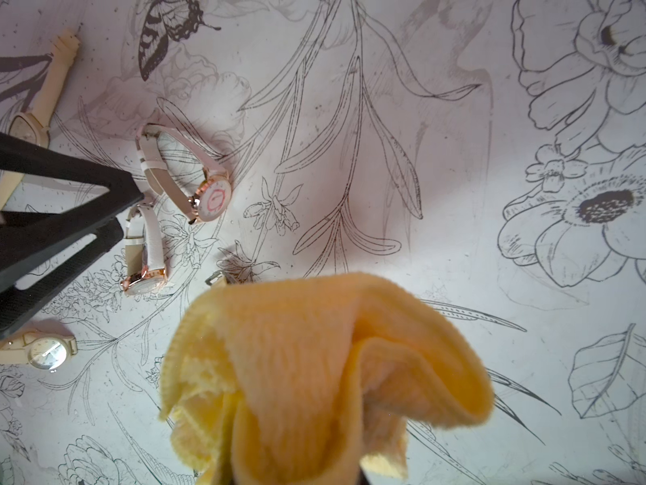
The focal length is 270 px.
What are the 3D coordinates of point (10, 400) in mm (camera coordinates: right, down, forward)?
(-363, 171, 283)

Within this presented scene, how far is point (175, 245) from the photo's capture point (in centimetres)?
20.4

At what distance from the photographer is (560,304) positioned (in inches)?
6.71

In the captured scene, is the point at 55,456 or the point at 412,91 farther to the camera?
the point at 55,456

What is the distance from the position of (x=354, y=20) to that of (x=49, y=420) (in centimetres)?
45.9

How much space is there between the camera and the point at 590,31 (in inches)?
5.61

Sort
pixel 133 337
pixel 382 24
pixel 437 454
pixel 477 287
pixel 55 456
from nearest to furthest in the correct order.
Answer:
pixel 382 24, pixel 477 287, pixel 437 454, pixel 133 337, pixel 55 456

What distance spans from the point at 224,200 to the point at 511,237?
17.8cm

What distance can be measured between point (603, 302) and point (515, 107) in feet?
0.36

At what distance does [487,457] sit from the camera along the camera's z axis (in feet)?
0.65

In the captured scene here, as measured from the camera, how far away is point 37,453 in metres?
0.29

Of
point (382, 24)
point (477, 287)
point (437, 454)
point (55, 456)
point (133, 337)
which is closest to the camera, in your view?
point (382, 24)

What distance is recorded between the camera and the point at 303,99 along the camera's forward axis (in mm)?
168

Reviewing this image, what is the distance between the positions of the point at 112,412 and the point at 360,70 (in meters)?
0.36

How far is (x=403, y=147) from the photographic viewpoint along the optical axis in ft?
0.54

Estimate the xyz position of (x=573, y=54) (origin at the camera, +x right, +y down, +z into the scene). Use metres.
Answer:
(0.122, -0.086, 0.145)

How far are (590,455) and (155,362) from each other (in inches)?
12.47

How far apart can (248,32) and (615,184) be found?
0.713 feet

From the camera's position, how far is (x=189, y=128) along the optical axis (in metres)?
0.18

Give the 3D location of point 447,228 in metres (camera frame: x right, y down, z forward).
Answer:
(0.073, -0.008, 0.171)

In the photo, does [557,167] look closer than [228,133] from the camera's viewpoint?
Yes

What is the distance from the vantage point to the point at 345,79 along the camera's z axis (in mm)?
162

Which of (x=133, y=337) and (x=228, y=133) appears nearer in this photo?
(x=228, y=133)
